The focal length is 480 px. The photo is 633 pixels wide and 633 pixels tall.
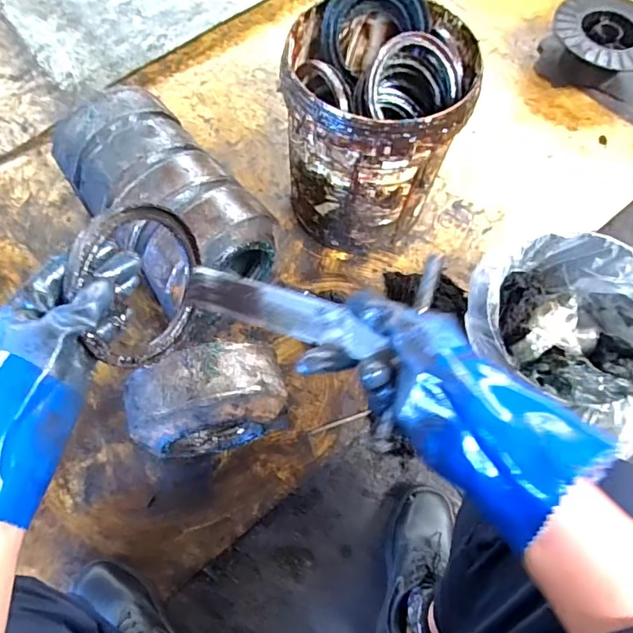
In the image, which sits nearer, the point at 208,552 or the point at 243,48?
the point at 208,552

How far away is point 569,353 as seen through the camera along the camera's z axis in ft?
2.759

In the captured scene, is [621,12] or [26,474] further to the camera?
[621,12]

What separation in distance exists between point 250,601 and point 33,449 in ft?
1.713

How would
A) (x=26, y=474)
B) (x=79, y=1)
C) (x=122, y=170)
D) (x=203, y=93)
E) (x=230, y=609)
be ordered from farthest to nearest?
(x=79, y=1), (x=203, y=93), (x=122, y=170), (x=230, y=609), (x=26, y=474)

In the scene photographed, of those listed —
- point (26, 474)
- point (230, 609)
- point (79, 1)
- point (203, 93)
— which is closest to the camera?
point (26, 474)

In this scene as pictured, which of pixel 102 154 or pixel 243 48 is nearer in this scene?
pixel 102 154

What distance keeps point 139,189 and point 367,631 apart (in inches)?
30.65

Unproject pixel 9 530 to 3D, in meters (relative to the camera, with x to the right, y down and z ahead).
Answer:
(-0.215, 0.150, 0.323)

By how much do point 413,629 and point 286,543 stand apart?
8.96 inches

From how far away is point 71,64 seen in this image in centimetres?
119.4

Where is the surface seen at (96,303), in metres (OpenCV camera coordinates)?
(-0.182, -0.010, 0.393)

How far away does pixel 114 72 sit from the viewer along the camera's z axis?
1.183 meters

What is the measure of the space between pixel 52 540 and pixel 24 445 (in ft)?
1.756

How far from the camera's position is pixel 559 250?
2.758 feet

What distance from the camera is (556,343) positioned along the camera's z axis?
0.857 m

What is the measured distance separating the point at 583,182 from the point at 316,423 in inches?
32.29

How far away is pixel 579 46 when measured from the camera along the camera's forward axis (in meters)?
1.160

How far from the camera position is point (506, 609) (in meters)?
0.374

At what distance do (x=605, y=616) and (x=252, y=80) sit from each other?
123.2 cm

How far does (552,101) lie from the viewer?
122.2cm

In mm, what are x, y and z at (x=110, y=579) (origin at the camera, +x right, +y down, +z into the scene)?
(-302, 385, 677)

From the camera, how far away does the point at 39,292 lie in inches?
15.61
